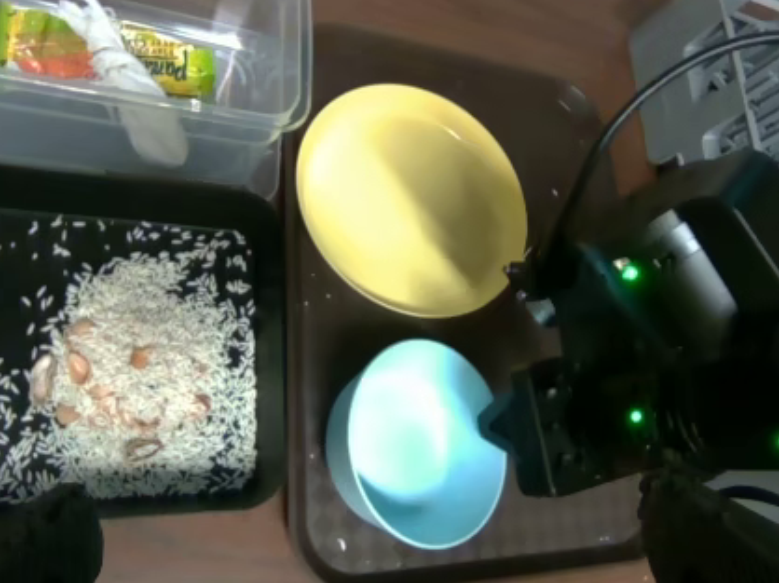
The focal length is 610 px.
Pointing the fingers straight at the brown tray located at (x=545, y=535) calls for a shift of 4.9 inches to the right and 10.4 inches down.
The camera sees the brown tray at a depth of 16.6 inches.
